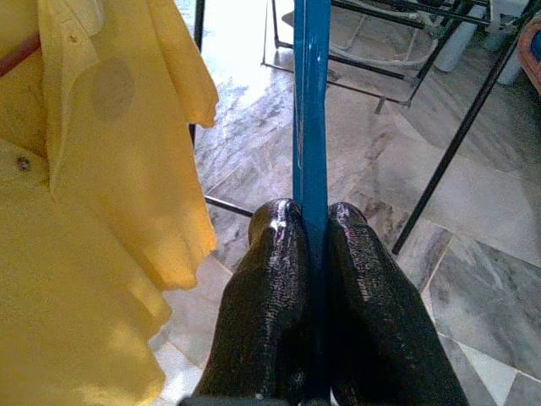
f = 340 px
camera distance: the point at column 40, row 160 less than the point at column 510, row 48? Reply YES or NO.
YES
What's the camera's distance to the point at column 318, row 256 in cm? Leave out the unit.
7.8
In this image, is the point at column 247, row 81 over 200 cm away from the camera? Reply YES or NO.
NO
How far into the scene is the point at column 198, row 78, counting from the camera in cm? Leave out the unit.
40.7
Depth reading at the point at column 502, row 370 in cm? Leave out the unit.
79.3
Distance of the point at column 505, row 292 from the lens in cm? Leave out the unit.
89.3
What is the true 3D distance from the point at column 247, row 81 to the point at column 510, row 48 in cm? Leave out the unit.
83.6
